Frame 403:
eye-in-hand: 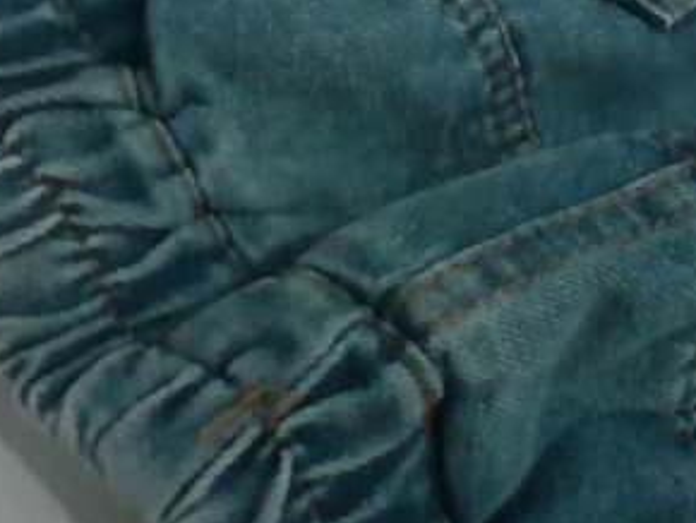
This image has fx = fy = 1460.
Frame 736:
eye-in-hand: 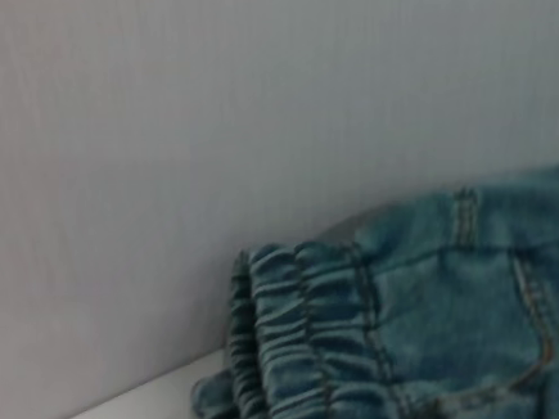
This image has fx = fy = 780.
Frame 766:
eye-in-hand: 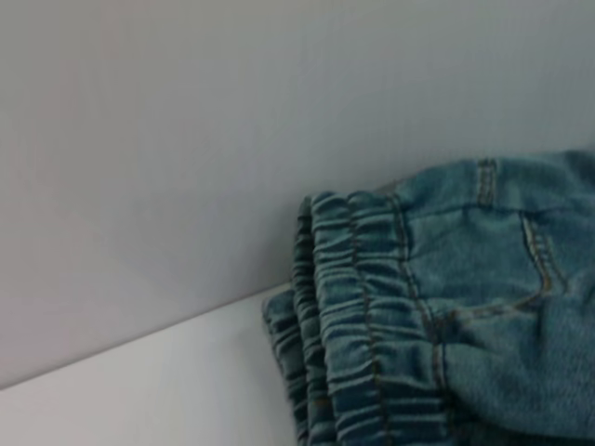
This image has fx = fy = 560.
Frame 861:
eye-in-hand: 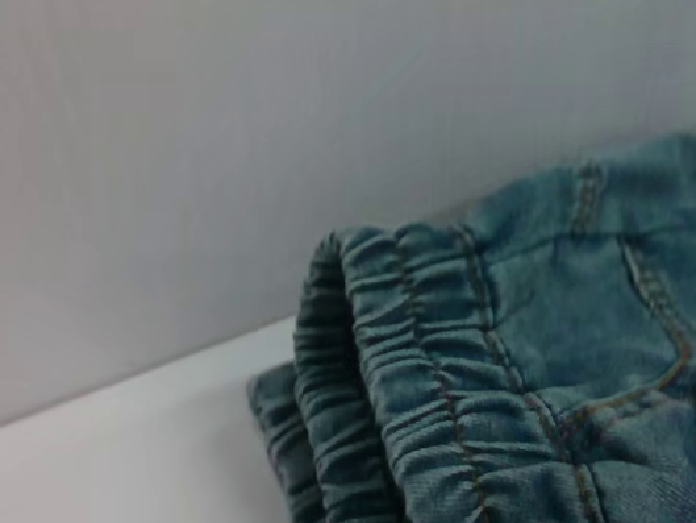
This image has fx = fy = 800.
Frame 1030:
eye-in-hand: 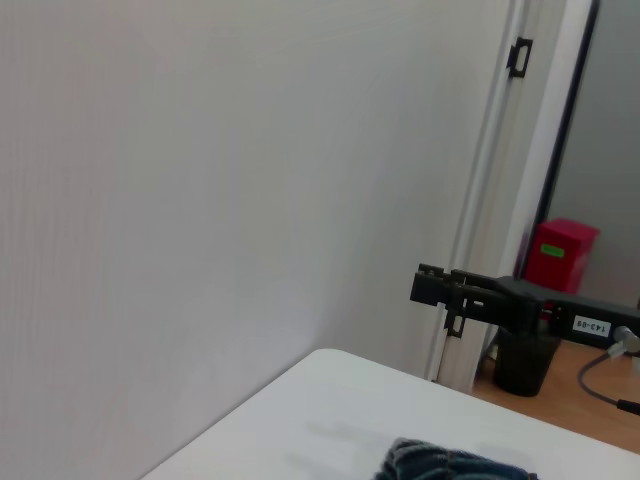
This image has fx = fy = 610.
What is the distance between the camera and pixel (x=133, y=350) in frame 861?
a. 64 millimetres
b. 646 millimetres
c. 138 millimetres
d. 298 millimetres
d.
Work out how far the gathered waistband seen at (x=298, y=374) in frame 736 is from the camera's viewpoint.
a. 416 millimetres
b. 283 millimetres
b.
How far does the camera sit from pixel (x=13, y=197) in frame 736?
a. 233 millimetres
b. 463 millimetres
a.
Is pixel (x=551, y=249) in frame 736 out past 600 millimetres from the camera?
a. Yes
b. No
b.
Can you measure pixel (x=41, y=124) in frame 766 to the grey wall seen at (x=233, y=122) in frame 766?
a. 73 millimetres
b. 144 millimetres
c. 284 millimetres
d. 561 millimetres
a.
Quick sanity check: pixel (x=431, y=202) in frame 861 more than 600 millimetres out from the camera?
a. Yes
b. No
b.
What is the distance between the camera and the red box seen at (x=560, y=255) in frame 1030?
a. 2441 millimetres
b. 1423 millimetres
a.
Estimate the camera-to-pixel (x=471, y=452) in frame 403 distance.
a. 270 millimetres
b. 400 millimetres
a.
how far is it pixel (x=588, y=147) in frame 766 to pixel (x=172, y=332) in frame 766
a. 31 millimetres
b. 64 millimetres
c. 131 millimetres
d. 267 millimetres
d.
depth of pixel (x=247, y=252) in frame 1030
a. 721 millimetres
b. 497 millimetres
b.
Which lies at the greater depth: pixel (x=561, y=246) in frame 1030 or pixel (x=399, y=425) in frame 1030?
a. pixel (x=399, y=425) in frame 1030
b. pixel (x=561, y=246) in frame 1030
b.
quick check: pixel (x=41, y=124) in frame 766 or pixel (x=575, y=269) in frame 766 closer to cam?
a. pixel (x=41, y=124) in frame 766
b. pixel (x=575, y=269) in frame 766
a.
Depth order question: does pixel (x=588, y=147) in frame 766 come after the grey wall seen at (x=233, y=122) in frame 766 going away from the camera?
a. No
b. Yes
b.
